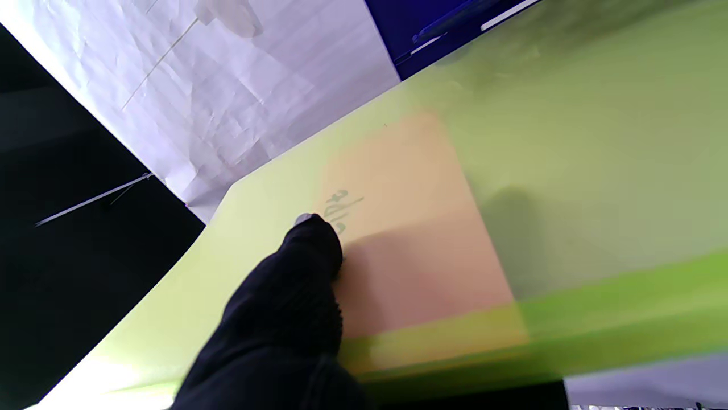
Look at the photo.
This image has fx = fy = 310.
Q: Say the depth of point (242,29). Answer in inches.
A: around 20.3 in
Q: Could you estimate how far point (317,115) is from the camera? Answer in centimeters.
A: around 59.5 cm
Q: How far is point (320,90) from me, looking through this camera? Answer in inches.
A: around 22.2 in
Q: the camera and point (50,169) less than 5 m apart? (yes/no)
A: yes
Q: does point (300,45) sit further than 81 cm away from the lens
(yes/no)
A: no
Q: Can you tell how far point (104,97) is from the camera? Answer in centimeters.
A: around 68.3 cm
